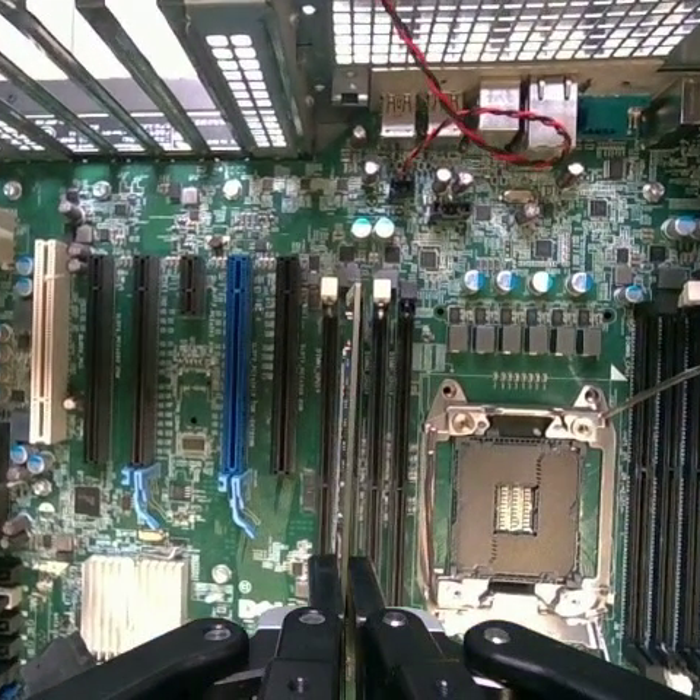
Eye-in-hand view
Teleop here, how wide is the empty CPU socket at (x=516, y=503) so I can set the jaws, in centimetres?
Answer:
My estimate is 4.8 centimetres.
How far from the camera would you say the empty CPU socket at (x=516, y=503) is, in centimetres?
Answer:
Roughly 23.4 centimetres from the viewpoint.
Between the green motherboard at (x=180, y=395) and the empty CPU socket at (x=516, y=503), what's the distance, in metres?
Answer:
Roughly 0.148 metres.
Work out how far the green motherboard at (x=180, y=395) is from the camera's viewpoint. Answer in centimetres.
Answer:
Looks like 25.0 centimetres.
